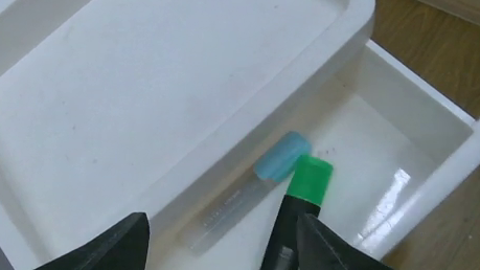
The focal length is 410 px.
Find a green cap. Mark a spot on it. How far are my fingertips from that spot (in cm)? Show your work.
Where the fingertips would meet: at (221, 222), depth ≈ 14.9 cm
Green cap: at (310, 183), depth ≈ 28.9 cm
Forward = object depth - fingertip depth = 28.9 - 14.9 = 14.0 cm
Right of the fingertips ≈ 5.6 cm
Down from the fingertips ≈ -0.9 cm
Straight-line distance = √(forward² + right² + down²) = √(14.0² + 5.6² + (-0.9)²) = 15.1 cm
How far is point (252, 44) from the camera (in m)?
0.264
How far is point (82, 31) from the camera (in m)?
0.301
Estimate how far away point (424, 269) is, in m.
0.416
